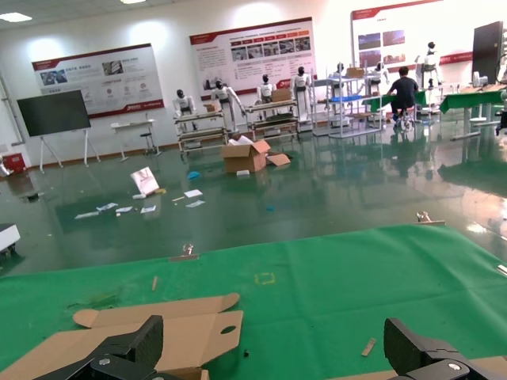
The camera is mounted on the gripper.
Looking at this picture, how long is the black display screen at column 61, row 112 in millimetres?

Approximately 1073mm

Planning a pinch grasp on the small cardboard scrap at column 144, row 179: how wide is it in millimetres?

Approximately 262mm

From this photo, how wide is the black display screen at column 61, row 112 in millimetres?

Approximately 659mm

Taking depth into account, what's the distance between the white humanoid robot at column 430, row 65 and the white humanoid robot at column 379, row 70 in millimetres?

Approximately 935mm

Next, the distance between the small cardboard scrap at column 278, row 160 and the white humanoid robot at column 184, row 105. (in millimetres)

Approximately 2707mm

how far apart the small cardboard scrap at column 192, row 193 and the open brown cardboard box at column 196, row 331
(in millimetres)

Approximately 3682mm

